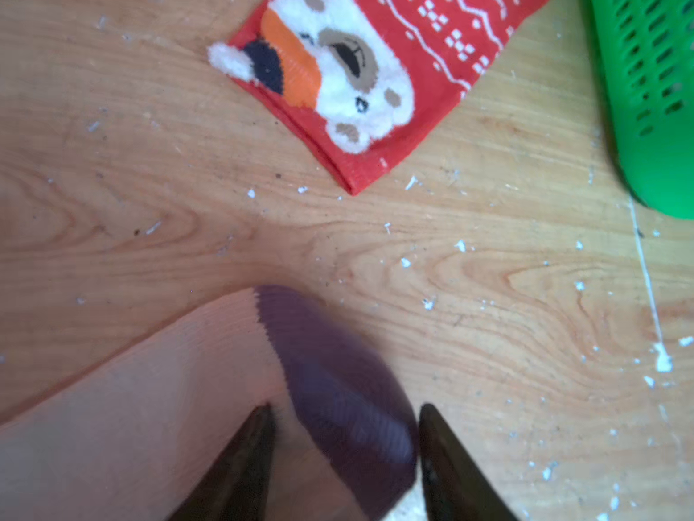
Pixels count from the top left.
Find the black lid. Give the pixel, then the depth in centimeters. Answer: not in the image
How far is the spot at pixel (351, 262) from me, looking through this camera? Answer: 11.3 cm
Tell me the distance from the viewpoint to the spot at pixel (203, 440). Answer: 9.2 cm
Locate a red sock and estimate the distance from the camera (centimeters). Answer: (367, 71), 11.6 cm
